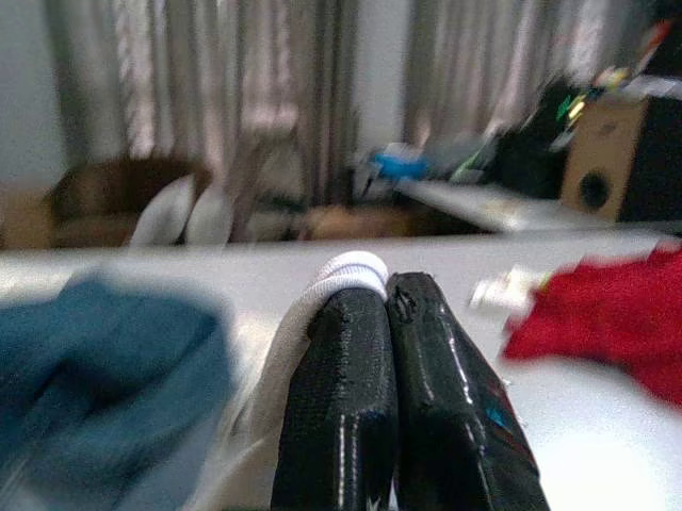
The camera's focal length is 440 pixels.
Depth-wise, pixel (x=230, y=364) or pixel (x=68, y=447): which comes first?

pixel (x=68, y=447)

Report the depth value at pixel (x=162, y=458). Roughly is fine. Spell it out.

twenty-eight centimetres

What distance is pixel (x=390, y=377) from the camera at? Roughly is fine. Spell it out.

six centimetres

Check if pixel (x=22, y=474) is closer to camera than pixel (x=431, y=295).

no

how far between pixel (x=378, y=323) and pixel (x=162, y=458)
Roughly is fine. Spell it out.

twenty-seven centimetres

How far is pixel (x=431, y=295) located from pixel (x=22, y=474)? Roughly is fine. Spell it out.

twenty-eight centimetres

Give the depth of pixel (x=378, y=323) relative to the camera. Roughly is fine. Spell it out.

seven centimetres

